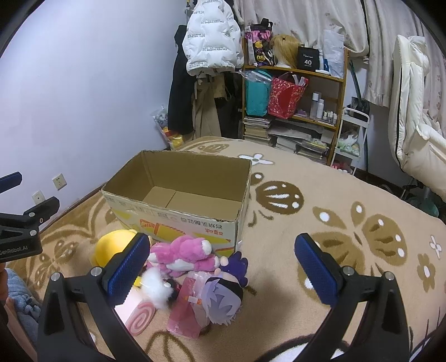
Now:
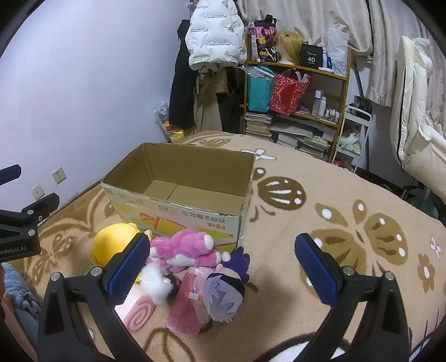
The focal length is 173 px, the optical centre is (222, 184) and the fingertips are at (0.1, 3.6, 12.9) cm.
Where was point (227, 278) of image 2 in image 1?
[225, 282]
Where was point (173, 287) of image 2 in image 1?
[173, 291]
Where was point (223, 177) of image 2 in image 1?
[221, 183]
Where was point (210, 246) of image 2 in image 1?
[208, 251]
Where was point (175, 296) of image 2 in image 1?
[175, 299]
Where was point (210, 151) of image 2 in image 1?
[207, 158]
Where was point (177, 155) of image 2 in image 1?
[176, 162]
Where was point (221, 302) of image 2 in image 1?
[219, 305]
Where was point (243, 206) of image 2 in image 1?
[240, 211]
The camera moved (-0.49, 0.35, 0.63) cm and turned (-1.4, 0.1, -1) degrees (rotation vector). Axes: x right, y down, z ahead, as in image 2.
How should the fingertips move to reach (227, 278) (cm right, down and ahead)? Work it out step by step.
Match in image 1: (225, 282)
Lens distortion: too large to triangulate
Depth by eye ~ 18.4 cm
Right of the camera ~ 0.6 cm
Down from the camera ~ 11.2 cm
Offset = (right, down, depth) - fingertips = (0.6, 11.2, 18.4) - (0.1, 3.6, 12.9) = (0.5, 7.6, 5.5) cm
Would the fingertips close on that exact spot? no
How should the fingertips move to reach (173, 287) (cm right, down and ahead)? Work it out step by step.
Match in image 1: (173, 291)
Lens distortion: too large to triangulate
Depth by eye ~ 19.6 cm
Right of the camera ~ -6.6 cm
Down from the camera ~ 13.9 cm
Offset = (right, down, depth) - fingertips = (-6.6, 13.9, 19.6) - (0.1, 3.6, 12.9) = (-6.7, 10.3, 6.7) cm
Would the fingertips close on that exact spot? no
